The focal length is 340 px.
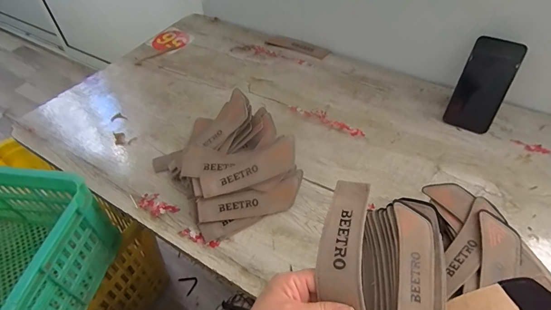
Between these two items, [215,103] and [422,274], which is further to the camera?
[215,103]

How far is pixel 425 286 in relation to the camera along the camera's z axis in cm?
40.3

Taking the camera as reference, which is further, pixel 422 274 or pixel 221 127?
pixel 221 127

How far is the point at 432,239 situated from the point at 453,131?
317mm

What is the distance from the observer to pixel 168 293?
101.3 cm

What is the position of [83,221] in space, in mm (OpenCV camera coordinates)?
(-323, 112, 568)

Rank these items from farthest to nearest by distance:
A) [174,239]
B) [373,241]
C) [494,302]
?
[174,239]
[373,241]
[494,302]

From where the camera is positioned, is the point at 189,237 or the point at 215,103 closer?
the point at 189,237

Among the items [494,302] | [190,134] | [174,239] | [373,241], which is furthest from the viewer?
[190,134]

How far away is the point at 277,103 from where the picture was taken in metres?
0.748

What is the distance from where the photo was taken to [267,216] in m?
0.545

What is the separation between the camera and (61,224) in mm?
512

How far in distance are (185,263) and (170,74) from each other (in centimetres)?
59.7

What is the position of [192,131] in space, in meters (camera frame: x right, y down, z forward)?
(-0.167, -0.047, 0.684)

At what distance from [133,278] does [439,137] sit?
0.765 metres

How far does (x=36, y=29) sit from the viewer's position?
2304 mm

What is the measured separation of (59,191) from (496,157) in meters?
0.798

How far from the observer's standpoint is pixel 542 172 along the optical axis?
0.594m

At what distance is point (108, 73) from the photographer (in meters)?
0.845

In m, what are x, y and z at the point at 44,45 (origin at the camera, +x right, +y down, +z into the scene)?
(-1.609, -0.763, 2.356)

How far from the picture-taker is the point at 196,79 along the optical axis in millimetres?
825

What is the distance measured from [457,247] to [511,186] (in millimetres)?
211

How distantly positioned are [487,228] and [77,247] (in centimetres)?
62.7
